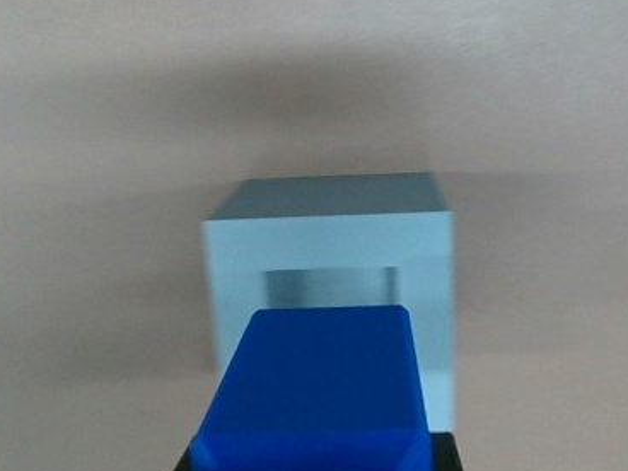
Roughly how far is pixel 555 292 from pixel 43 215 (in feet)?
0.836

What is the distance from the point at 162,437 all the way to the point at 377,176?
0.597 ft

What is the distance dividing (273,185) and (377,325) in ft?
0.451

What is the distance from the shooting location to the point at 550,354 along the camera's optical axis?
328 millimetres

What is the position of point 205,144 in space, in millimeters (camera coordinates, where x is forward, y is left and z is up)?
(316, 51, 43)

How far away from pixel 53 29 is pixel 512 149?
0.219 m

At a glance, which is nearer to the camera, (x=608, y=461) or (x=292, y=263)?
(x=292, y=263)

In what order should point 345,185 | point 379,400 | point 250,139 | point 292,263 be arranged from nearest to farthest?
point 379,400 → point 292,263 → point 345,185 → point 250,139

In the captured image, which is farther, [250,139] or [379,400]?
[250,139]

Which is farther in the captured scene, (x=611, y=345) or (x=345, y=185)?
(x=611, y=345)

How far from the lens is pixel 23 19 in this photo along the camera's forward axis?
308 millimetres

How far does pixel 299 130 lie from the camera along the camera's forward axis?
1.017 ft

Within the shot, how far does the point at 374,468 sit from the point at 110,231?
24.3 cm

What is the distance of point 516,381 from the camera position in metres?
0.333

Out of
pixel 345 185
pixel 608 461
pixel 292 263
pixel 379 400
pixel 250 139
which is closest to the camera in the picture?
pixel 379 400

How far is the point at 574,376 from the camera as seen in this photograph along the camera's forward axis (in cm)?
33.0

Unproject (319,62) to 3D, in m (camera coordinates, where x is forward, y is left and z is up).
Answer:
(0.301, -0.003, 0.079)

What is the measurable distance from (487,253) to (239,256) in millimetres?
132

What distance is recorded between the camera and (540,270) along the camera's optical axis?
12.47 inches

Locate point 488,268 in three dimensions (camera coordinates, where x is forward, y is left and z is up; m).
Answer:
(0.319, -0.086, -0.016)

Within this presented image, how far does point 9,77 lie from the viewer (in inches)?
12.43

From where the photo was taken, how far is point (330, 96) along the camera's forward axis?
0.304m

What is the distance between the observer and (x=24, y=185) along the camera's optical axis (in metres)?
0.329
